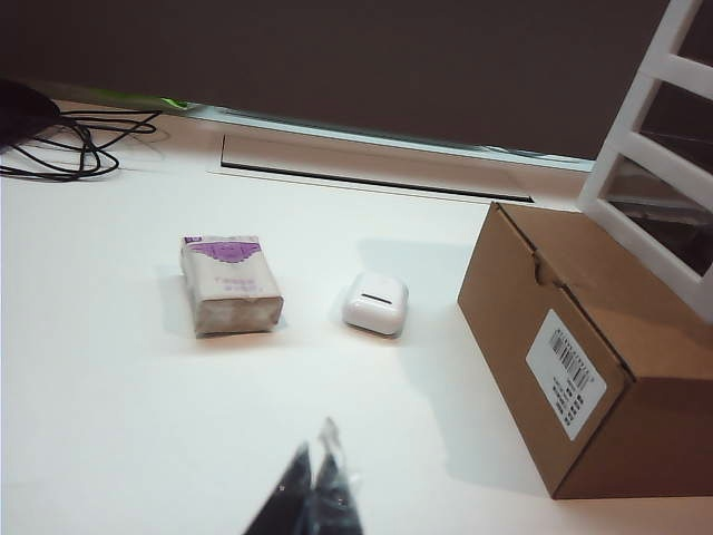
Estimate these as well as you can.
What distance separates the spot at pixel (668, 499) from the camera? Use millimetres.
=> 281mm
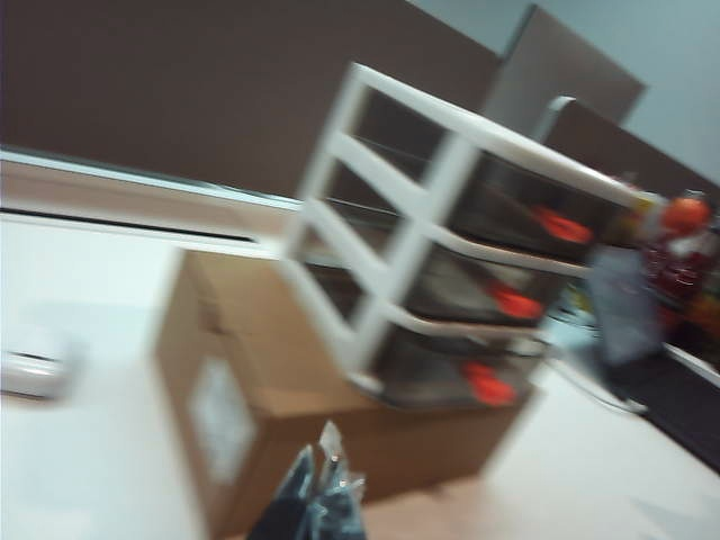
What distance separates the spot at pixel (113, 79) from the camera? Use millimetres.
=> 593mm
